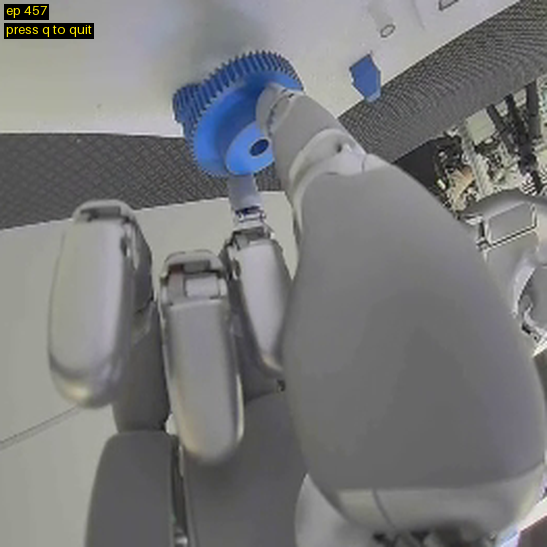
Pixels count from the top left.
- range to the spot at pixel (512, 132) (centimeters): 49.5
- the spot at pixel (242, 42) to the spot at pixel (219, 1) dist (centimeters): 3.0
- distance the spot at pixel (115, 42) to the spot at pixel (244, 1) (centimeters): 5.9
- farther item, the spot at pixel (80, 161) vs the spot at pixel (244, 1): spot at pixel (80, 161)
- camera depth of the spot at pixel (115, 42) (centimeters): 9.5
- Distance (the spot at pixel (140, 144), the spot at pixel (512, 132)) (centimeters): 78.7
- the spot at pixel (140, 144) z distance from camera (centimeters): 19.3
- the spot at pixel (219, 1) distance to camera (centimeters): 9.8
